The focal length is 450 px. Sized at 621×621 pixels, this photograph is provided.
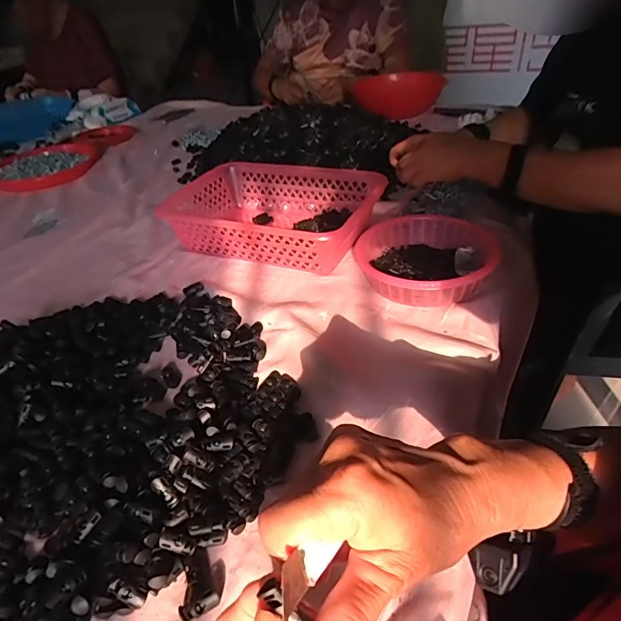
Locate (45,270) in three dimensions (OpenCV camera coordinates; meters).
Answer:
(-0.405, -0.060, 0.685)

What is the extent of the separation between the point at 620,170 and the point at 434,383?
0.37 metres

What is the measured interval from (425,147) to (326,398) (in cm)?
46.2

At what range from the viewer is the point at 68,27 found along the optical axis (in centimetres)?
143.6

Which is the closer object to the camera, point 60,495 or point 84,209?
point 60,495

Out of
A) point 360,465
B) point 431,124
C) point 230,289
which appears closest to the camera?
point 360,465

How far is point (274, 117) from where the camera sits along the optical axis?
2.944 feet

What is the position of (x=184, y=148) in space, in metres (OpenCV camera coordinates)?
(-0.299, -0.381, 1.083)

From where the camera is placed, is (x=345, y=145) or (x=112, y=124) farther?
(x=112, y=124)

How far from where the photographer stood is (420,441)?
39.5 cm

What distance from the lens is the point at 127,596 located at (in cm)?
29.1

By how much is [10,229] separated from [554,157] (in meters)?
0.87

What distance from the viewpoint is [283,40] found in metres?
1.33

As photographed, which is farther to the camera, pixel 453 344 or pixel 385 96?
pixel 385 96

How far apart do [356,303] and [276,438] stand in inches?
8.47

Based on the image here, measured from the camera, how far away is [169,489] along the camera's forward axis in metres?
0.35

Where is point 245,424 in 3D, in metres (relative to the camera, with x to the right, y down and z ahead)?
(-0.059, 0.104, 0.400)

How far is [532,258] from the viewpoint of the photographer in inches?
25.75

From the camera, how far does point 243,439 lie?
1.277ft

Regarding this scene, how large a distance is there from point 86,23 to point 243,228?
1.26 m

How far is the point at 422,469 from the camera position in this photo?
226mm

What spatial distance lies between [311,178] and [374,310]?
0.29 meters

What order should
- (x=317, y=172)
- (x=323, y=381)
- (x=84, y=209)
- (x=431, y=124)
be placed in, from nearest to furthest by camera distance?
1. (x=323, y=381)
2. (x=317, y=172)
3. (x=84, y=209)
4. (x=431, y=124)
